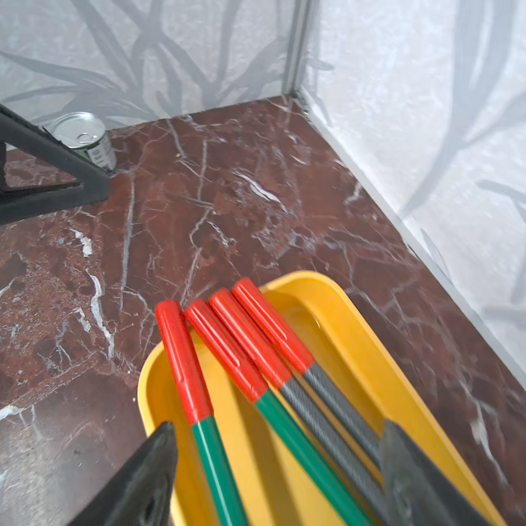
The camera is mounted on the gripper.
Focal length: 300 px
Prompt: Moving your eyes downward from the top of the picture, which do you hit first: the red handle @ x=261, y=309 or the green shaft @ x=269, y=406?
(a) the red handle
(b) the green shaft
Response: a

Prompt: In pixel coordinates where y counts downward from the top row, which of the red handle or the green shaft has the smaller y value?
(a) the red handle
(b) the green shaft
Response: a

